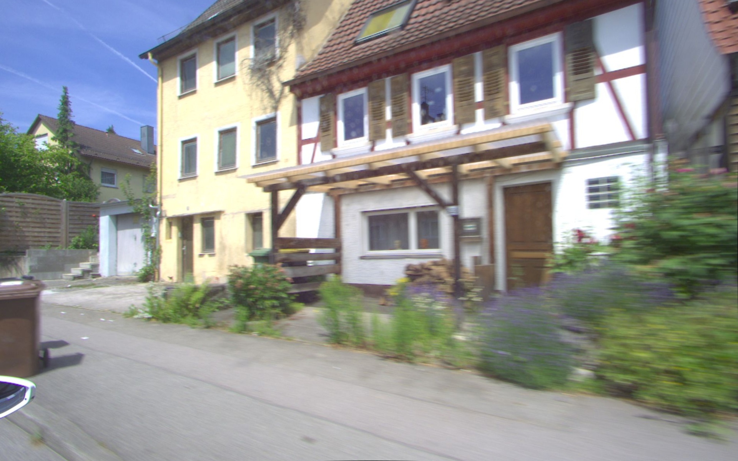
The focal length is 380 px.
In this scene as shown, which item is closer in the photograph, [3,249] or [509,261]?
[509,261]

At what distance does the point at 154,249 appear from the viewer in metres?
11.9

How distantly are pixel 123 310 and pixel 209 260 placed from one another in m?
3.49

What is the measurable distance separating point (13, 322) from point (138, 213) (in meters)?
10.2

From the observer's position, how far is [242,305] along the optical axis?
20.0 feet

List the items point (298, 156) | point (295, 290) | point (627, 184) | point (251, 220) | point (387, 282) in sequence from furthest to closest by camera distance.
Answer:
point (251, 220) → point (298, 156) → point (387, 282) → point (295, 290) → point (627, 184)

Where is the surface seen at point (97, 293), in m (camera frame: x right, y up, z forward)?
(-6.70, -1.32, 9.30)

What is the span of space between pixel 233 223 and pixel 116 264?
21.1 ft

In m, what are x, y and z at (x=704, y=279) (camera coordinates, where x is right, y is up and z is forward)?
(2.70, -0.32, 3.04)

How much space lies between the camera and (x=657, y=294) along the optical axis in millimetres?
3142

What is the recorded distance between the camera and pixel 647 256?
394 centimetres

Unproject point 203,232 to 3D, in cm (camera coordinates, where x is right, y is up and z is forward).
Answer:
(-477, 13, 1087)

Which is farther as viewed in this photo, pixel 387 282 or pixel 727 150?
pixel 387 282

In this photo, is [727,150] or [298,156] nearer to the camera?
[727,150]

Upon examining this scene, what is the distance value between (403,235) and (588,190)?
3.54 meters

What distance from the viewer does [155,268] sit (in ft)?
38.7

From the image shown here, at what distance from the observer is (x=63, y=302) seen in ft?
26.7

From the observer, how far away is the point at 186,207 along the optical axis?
1138cm

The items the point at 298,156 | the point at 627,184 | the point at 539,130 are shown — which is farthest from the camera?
the point at 298,156

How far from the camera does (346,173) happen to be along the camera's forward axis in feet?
20.6

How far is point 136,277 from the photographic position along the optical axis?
12.4m

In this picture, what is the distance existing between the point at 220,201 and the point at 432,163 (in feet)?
24.5

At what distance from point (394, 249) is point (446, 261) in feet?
5.31
